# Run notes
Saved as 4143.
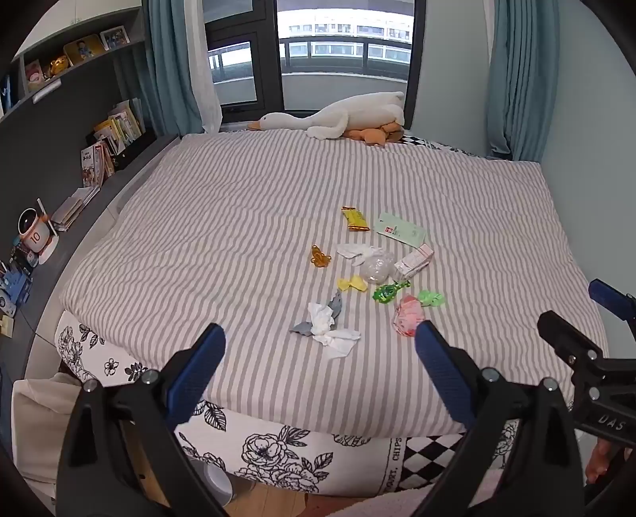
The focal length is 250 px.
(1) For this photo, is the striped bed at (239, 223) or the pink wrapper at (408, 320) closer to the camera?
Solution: The pink wrapper.
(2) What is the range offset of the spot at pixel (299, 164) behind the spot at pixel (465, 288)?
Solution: About 330 millimetres.
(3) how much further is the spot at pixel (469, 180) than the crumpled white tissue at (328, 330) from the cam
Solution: About 335 millimetres.
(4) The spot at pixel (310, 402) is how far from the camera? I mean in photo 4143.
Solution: About 387 millimetres.
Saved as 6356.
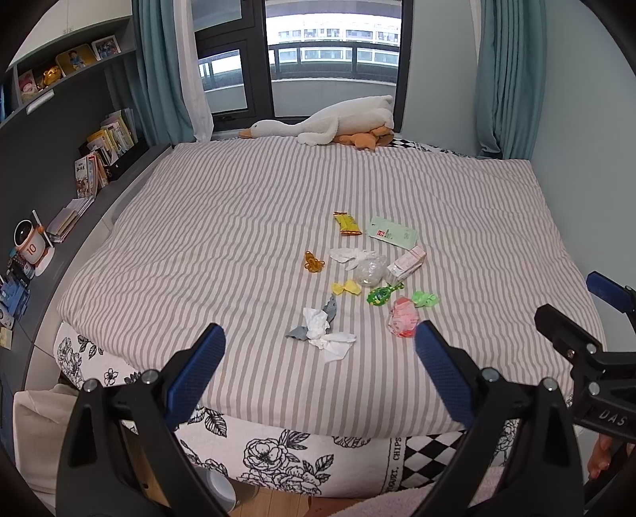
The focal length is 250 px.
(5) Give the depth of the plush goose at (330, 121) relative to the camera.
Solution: About 956 millimetres.
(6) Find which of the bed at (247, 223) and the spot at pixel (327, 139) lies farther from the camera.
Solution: The spot at pixel (327, 139).
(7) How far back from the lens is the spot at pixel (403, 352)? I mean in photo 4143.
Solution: About 441 millimetres.
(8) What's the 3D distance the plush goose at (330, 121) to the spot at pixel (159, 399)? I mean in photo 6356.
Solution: About 1111 millimetres.
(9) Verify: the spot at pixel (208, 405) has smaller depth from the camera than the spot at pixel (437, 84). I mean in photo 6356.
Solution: Yes.
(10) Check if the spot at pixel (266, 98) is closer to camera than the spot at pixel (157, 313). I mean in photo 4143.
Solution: No.
